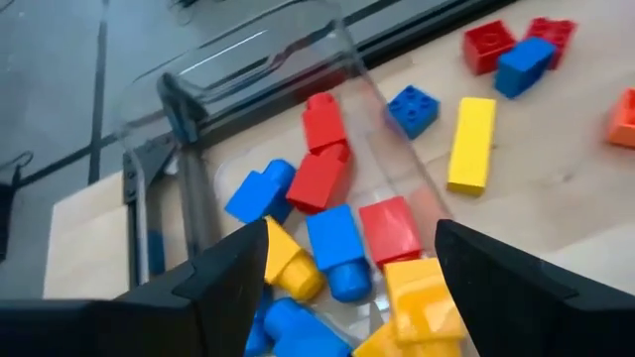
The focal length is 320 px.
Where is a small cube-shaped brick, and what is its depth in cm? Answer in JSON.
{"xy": [333, 233], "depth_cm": 21.4}
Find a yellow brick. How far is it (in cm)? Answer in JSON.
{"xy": [468, 170], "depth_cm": 22.8}
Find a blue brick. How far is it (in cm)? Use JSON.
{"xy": [523, 63], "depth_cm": 23.2}
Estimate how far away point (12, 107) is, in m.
2.172
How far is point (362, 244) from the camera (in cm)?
21.0
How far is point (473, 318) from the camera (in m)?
0.083
